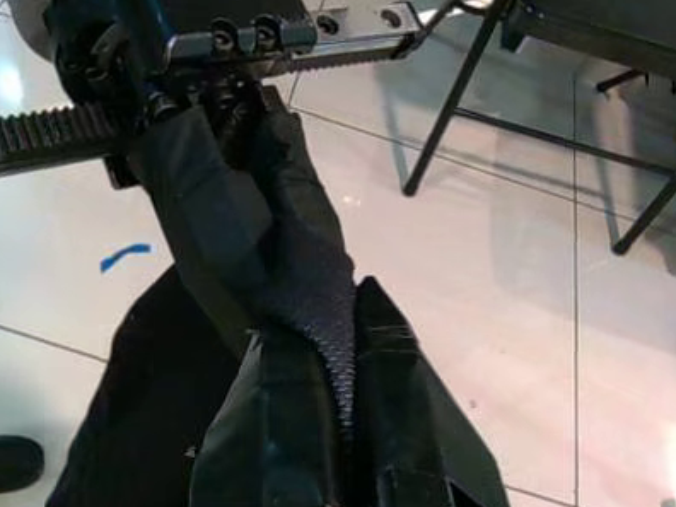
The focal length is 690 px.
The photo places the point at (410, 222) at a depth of 45 in.
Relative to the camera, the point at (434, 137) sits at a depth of 42 in.
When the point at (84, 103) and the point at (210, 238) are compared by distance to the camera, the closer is the point at (210, 238).
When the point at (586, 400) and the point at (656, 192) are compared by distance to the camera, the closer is the point at (586, 400).
